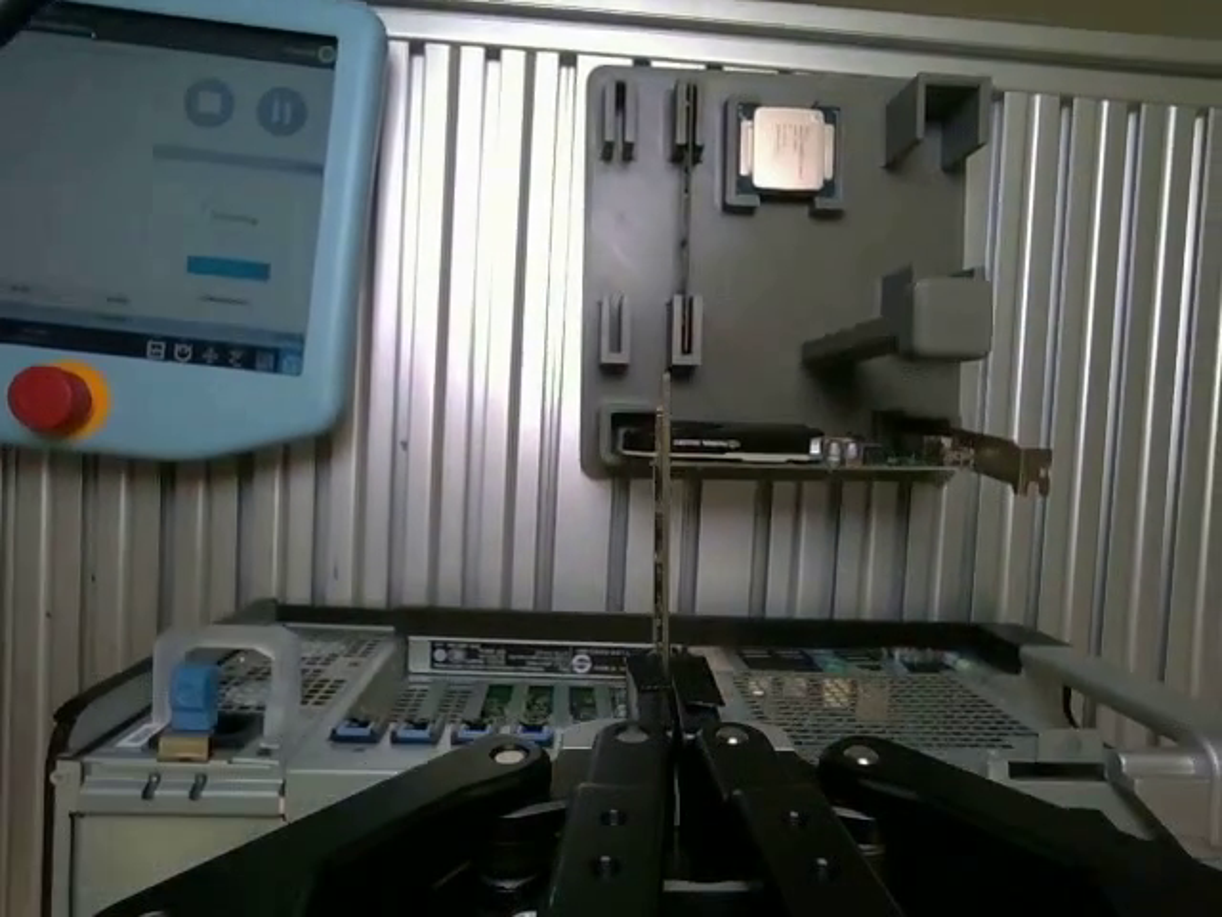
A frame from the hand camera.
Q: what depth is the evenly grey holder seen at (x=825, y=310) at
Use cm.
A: 40.4 centimeters or so.
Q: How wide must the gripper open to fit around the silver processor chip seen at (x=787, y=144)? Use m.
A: About 0.050 meters, judging by the image.
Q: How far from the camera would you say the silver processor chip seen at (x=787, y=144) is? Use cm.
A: 38.6 centimeters from the camera.
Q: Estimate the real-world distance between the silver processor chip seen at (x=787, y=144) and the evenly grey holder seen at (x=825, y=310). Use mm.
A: Around 88 millimeters, point to point.
